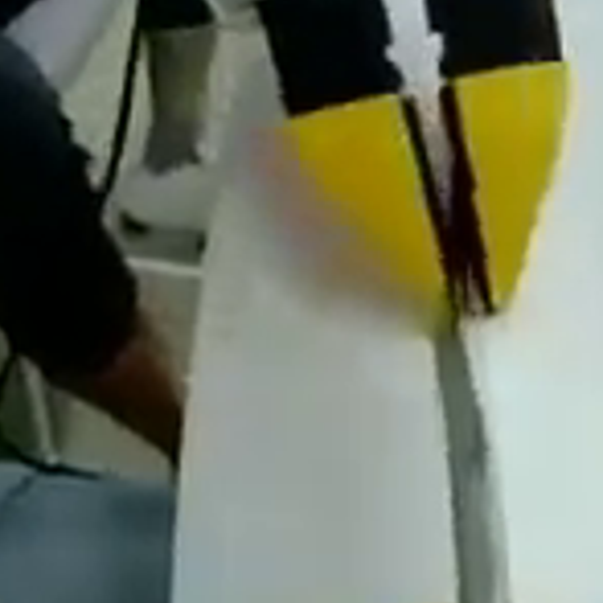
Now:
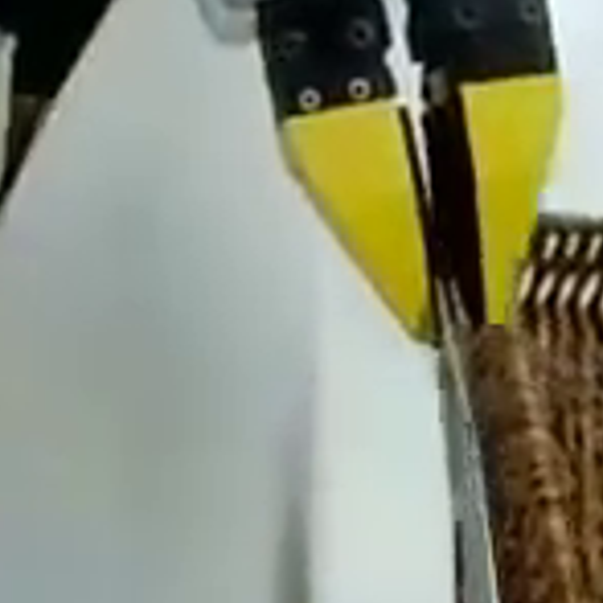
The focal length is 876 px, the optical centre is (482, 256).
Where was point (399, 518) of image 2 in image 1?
out of view
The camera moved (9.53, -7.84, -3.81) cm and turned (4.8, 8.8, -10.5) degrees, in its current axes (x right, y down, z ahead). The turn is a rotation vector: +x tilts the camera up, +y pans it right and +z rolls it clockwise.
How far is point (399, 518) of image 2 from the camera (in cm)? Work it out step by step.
In image 1: out of view, so can't triangulate
Estimated depth ≈ 26.5 cm
